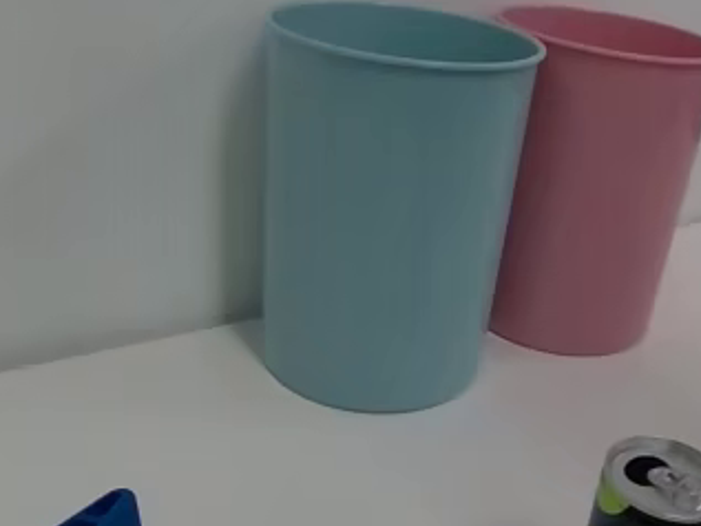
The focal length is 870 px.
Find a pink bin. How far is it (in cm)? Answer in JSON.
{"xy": [615, 129], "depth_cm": 56.0}
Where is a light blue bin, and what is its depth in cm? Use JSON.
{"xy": [390, 173], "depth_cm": 47.3}
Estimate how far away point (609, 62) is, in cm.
54.0
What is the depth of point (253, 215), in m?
0.595
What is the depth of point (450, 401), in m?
0.568
